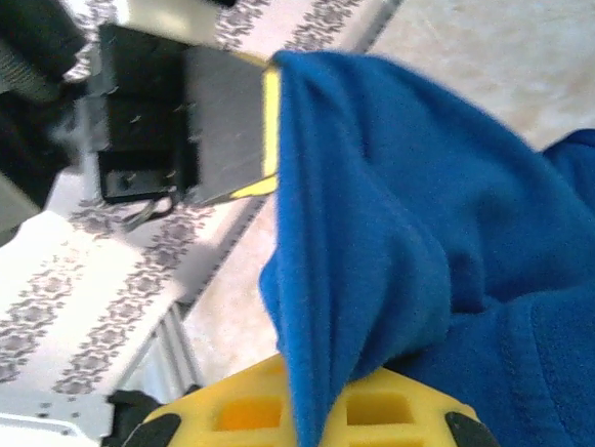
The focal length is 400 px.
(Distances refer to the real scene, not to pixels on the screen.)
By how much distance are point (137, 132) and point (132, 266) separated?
62.9 cm

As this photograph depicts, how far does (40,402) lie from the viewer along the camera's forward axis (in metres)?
0.397

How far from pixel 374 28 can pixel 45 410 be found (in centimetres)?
75.3

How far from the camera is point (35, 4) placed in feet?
0.560

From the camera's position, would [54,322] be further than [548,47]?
Yes

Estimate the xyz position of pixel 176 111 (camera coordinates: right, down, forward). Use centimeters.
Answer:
(-4.9, -4.5, 16.3)

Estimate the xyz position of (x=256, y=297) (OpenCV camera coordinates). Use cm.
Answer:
(-6.1, 11.0, 60.1)

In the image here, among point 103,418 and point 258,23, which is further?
point 258,23

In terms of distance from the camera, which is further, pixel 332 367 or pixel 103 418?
pixel 103 418

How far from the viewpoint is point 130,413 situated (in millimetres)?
448

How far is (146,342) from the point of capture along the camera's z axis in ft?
2.579

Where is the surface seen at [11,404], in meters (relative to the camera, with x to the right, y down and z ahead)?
(-0.266, 0.168, 0.378)

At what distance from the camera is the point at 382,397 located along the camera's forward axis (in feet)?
0.231

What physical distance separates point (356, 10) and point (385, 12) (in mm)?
55

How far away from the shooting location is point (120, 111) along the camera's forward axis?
5.82 inches

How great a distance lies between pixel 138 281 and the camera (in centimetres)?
74.1

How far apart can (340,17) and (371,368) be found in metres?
0.771

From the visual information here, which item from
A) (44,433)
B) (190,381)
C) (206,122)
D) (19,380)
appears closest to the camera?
(206,122)

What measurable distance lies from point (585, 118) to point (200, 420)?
429mm

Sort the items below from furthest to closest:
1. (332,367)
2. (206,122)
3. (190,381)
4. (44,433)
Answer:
1. (190,381)
2. (44,433)
3. (206,122)
4. (332,367)

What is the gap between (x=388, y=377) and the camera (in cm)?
7.5

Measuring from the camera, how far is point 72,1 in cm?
54.9

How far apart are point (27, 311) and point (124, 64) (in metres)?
0.686
